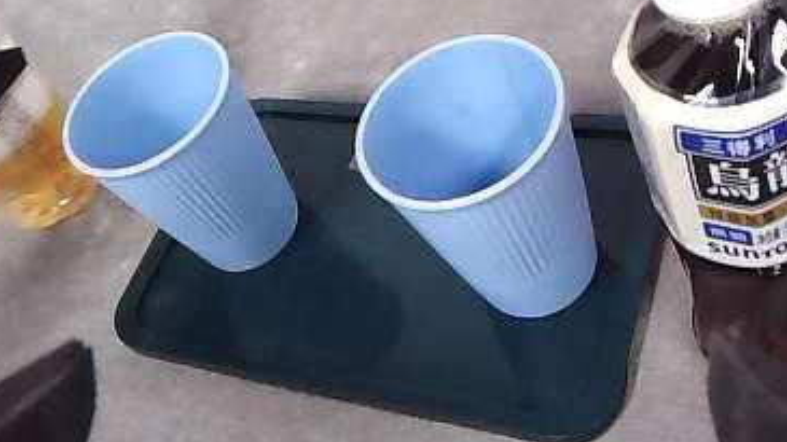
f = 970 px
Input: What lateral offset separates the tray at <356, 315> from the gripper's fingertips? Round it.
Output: 0.02 m left
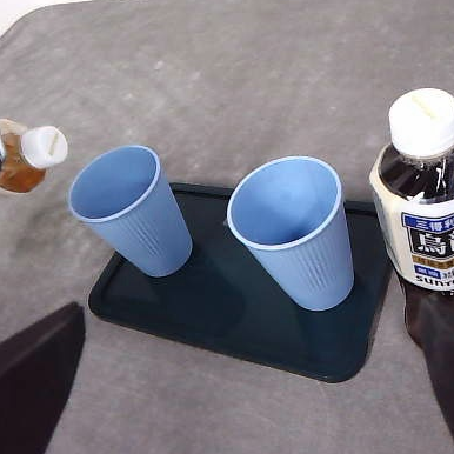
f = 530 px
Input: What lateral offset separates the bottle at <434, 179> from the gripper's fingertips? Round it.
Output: 0.09 m right
